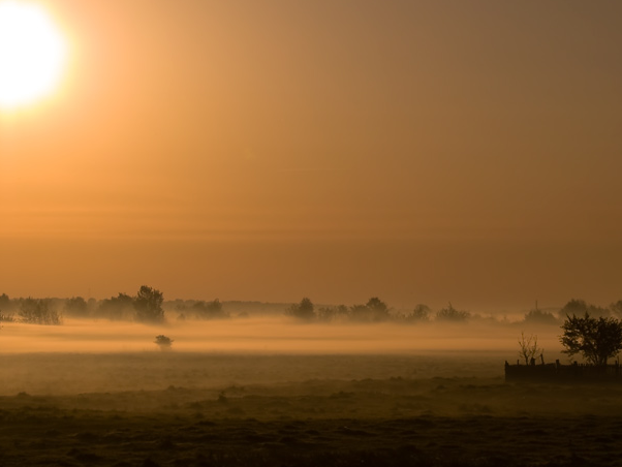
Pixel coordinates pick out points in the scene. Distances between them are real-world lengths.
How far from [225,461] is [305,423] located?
12.9 metres

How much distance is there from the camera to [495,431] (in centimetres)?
4517

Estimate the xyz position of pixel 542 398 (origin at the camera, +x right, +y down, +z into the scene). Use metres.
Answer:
(15.60, 11.07, 62.51)

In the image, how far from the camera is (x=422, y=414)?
5374 cm

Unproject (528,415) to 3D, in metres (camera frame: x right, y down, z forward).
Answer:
(12.27, 10.28, 52.51)

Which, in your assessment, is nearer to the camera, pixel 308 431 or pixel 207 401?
pixel 308 431

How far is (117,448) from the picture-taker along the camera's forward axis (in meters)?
40.2

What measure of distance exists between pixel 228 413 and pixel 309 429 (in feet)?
33.5

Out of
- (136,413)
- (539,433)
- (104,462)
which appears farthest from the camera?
(136,413)

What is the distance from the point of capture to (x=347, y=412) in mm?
55449

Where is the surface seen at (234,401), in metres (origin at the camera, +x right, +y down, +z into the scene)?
(-5.18, 11.32, 63.12)

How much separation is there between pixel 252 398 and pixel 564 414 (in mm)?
22225

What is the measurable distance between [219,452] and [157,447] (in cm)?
328

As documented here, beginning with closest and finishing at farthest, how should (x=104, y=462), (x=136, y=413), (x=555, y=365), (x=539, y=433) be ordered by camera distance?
(x=104, y=462) → (x=539, y=433) → (x=136, y=413) → (x=555, y=365)

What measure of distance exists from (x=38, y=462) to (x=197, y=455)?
615 centimetres

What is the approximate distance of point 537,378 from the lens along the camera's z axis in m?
72.8

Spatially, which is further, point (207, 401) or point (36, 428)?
point (207, 401)

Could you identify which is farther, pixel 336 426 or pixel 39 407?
pixel 39 407

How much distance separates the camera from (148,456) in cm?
3795

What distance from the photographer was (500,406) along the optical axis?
58.1 metres

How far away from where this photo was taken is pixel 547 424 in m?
47.9

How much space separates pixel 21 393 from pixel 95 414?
19728 millimetres

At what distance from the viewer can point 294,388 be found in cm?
7624
